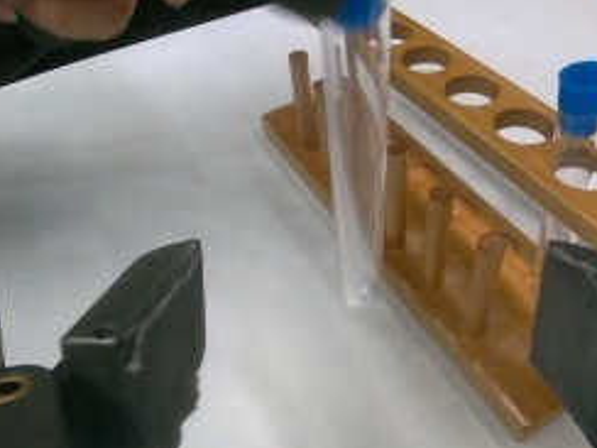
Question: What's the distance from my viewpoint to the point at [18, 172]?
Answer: The point at [18, 172] sits about 363 mm away.

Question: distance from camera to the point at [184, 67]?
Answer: It's 432 mm away.

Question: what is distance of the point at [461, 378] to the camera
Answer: About 226 mm.

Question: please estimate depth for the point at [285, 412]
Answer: Estimated at 225 mm.

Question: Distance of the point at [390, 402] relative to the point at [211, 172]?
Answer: The distance is about 185 mm.

